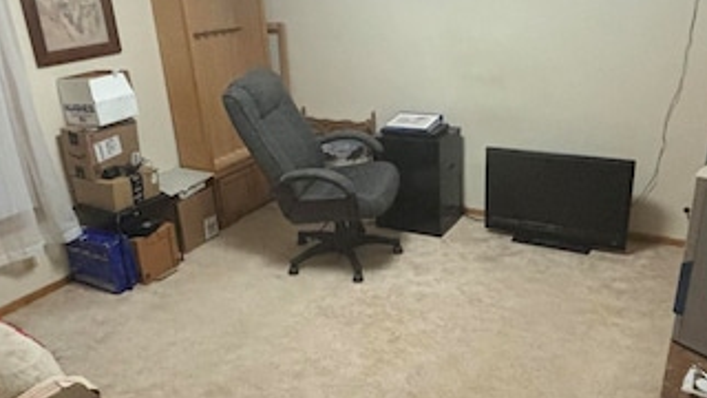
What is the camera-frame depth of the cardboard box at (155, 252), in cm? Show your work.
Edges: (152, 229), (163, 279)
Real span across the line of sight ≈ 27.1 cm
Apparent span = √((163 − 152)² + (279 − 229)²) = 51 px
Focal length ≈ 570 px
Depth = focal length × real span ÷ apparent span = 570 × 27.1 ÷ 51 = 302.9 cm
